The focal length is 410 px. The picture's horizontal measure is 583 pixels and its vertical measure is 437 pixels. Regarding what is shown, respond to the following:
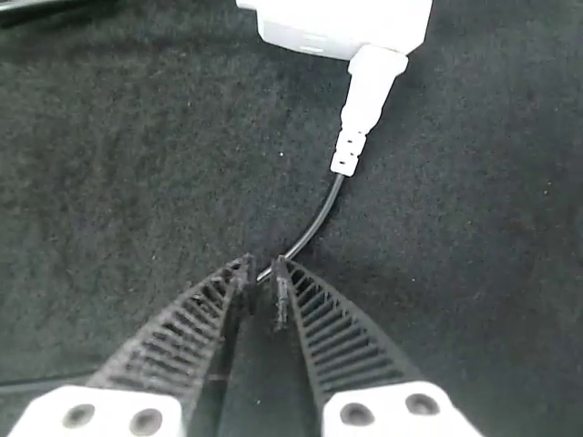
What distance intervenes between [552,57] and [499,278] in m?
0.080

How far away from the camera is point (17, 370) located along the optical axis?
125mm

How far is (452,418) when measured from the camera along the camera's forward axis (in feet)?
0.238

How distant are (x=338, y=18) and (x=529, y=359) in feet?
0.404

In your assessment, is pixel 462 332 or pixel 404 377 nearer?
pixel 404 377

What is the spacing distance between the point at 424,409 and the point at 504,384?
0.255 feet

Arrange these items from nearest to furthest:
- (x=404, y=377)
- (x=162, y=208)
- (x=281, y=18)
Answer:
(x=404, y=377)
(x=281, y=18)
(x=162, y=208)

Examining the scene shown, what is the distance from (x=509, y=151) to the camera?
0.142m

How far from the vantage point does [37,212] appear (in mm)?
128

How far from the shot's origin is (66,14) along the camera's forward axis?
13.3 cm

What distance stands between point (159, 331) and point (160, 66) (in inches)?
3.36

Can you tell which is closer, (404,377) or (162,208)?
(404,377)

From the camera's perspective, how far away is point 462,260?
138mm

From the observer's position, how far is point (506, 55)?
14.4cm

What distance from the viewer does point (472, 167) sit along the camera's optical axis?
140mm

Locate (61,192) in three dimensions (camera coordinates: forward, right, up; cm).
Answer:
(12.9, -7.0, 0.6)

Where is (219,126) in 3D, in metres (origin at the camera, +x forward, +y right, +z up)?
(0.134, -0.022, 0.028)

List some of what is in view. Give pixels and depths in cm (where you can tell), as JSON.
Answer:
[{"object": "white connector", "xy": [337, 22], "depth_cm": 11.0}, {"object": "thin black cord", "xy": [314, 223]}]
